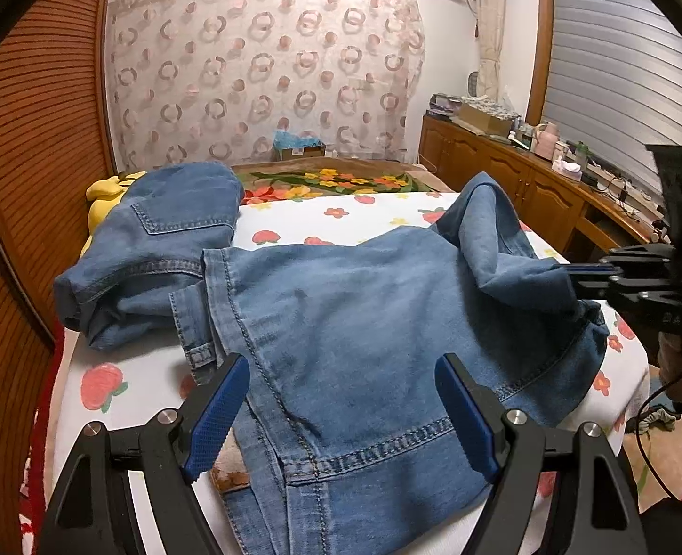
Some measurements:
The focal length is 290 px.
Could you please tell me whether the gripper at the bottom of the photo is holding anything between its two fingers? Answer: No, its two fingers are open and nothing is clamped between them.
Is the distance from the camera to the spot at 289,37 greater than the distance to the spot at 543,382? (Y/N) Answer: Y
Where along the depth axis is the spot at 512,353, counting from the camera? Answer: 188 mm
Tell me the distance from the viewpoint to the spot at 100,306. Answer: 178 mm
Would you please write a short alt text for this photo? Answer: An open two-fingered gripper faces blue denim clothing spread on a strawberry-print sheet in a bedroom, with another gripper at the right.
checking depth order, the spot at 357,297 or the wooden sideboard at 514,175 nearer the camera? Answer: The spot at 357,297
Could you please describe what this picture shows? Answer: Blue denim clothing lies on a bed with a white fruit-and-flower print sheet, with black grippers at the bottom and right, a wooden cabinet along the window side and a patterned curtain at the back.
